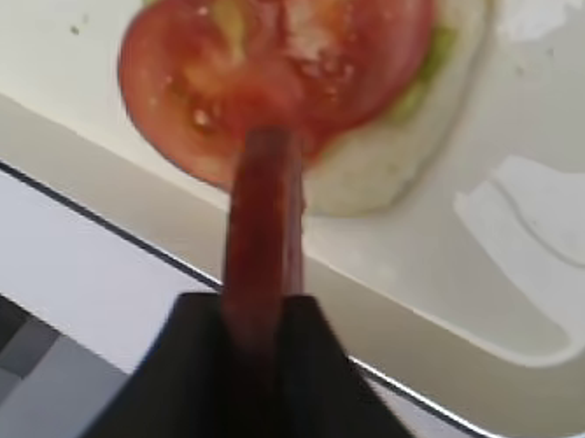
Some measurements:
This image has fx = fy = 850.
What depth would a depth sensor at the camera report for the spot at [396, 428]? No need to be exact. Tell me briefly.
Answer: 88 mm, roughly.
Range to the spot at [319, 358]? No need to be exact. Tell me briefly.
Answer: Close to 100 mm.
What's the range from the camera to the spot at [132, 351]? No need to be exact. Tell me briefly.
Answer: Depth: 285 mm.
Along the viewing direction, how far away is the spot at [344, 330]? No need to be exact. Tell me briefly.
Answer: The spot at [344, 330] sits about 234 mm away.
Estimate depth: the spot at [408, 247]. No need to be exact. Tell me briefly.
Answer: Roughly 238 mm.
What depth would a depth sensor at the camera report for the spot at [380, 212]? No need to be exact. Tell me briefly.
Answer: 237 mm or so.
